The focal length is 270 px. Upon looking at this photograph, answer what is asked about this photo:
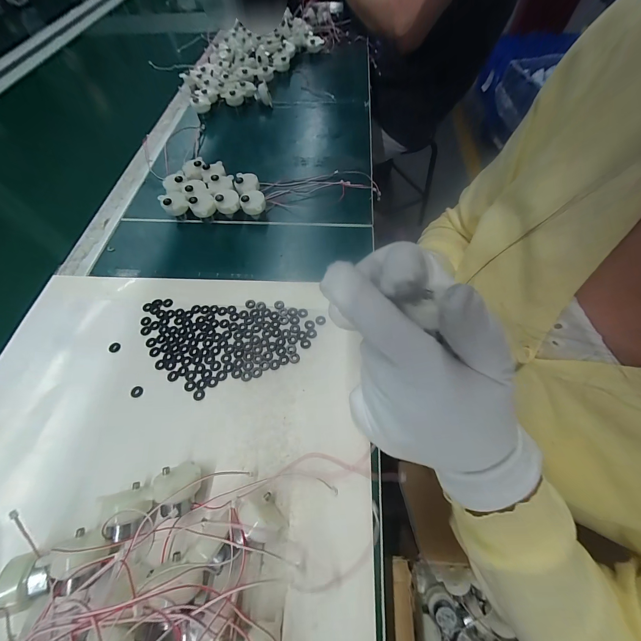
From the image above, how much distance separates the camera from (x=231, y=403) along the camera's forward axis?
0.834 ft

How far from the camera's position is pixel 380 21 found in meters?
0.647

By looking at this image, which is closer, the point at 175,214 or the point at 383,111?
the point at 175,214

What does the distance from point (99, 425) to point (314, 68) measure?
0.730 meters

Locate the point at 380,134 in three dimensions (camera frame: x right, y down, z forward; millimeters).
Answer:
(189, -587, 852)

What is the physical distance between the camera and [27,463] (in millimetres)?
229

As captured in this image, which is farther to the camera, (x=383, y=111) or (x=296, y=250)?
(x=383, y=111)

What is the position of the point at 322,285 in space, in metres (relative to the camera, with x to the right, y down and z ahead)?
(0.001, -0.019, 0.146)

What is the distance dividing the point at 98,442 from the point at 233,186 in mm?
326

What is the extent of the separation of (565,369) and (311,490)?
0.674ft

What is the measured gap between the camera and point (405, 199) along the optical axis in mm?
1407

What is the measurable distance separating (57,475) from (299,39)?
83.0 cm

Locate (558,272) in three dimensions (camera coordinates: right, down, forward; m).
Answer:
(0.162, -0.032, 0.183)

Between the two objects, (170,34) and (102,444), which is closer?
(102,444)

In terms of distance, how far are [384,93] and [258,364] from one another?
903 millimetres

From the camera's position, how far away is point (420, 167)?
135.0 cm

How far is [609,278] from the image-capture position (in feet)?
0.536

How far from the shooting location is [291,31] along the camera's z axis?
0.591m

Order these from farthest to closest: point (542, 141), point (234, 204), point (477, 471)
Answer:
point (234, 204), point (542, 141), point (477, 471)

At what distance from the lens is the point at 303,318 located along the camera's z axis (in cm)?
29.2

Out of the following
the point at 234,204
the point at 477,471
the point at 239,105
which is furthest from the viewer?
the point at 239,105

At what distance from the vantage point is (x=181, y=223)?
37.1 centimetres

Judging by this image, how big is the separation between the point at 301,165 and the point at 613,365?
42.3 centimetres
